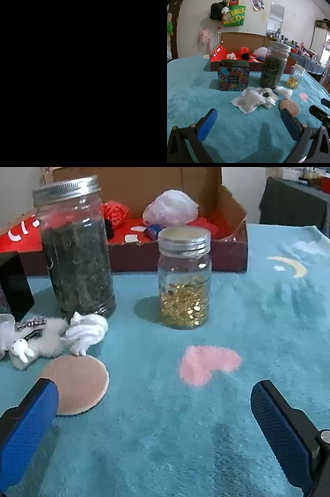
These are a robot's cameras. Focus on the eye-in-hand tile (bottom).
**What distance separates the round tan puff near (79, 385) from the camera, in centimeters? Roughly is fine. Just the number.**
16

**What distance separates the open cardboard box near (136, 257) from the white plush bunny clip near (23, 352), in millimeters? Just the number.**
169

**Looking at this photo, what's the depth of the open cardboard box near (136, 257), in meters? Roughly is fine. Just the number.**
0.29

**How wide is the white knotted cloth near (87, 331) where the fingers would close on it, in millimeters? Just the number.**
25

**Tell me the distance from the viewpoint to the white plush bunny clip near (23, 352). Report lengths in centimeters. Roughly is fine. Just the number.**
18

